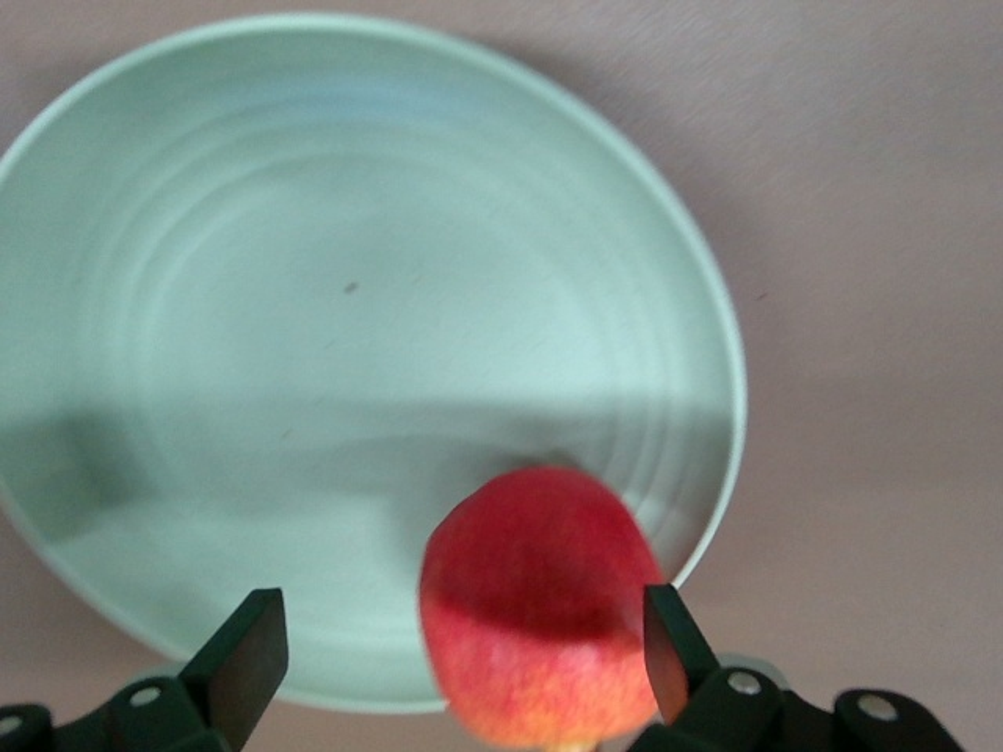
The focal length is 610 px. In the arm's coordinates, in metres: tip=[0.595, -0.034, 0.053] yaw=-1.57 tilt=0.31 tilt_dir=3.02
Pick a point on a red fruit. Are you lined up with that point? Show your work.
Red fruit: at (541, 605)
Going straight down, the gripper lands at: (465, 596)
Offset right in the image ≈ 0.020 m
Offset up in the image ≈ 0.001 m
Image right, in the arm's axes = (cos(yaw), sin(yaw)) = (cos(-1.57), sin(-1.57)) = (0.001, -1.000)
Image up, in the arm's axes = (-sin(yaw), cos(yaw)) = (1.000, 0.001)
Move = offset right * image right + offset up * image up = 0.020 * (0.001, -1.000) + 0.001 * (1.000, 0.001) = (0.001, -0.020) m
New position = tip + move = (0.595, -0.034) + (0.001, -0.020) = (0.596, -0.054) m
Distance to move = sqrt(0.001^2 + (-0.020)^2) = 0.02002 m
Lined up (within 0.02 m)? 0.02002 >= 0.02, so no
